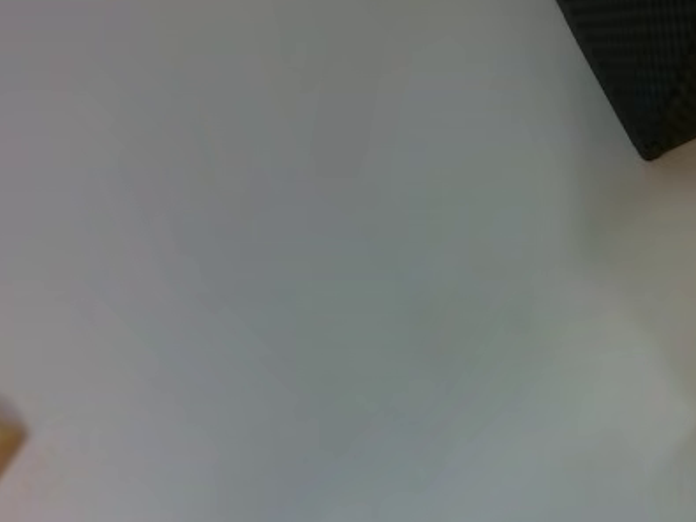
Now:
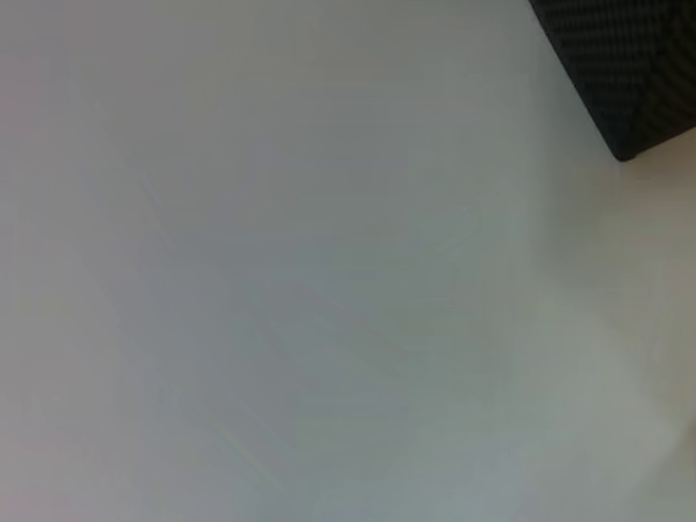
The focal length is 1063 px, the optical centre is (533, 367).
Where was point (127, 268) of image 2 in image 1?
[187, 257]
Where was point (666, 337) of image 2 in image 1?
[688, 325]
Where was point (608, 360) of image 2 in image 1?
[634, 346]
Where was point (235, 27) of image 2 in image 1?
[286, 31]
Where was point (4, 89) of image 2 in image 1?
[71, 88]
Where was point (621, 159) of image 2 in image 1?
[646, 158]
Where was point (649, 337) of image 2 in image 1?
[672, 325]
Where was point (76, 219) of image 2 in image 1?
[139, 211]
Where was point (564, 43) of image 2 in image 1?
[595, 47]
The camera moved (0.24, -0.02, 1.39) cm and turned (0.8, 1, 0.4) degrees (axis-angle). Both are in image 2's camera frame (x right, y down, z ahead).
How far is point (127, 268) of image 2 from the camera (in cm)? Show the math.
In image 1: (187, 257)
Lens distortion: small
Corrected for the turn = (187, 257) rotated by (-0.8, -1, -0.4) degrees = (166, 274)
Shift in x = 166 - 127 = 39 px
Pixels from centre = 166 - 533 = -367 px
Depth = (focal length · move right - pixels from centre · move ahead) / shift = (1063 · 0.24 - (-367) · 1.39) / 39 = (255.12 - (-510.13)) / 39 = 765.25 / 39 = 19.6 cm
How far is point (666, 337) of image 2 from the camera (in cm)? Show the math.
In image 1: (688, 325)
Lens distortion: small
Corrected for the turn = (688, 325) rotated by (-0.8, -1, -0.4) degrees = (669, 339)
Shift in x = 669 - 666 = 3 px, too small to triangulate
Depth by eye ≈ 20.4 cm
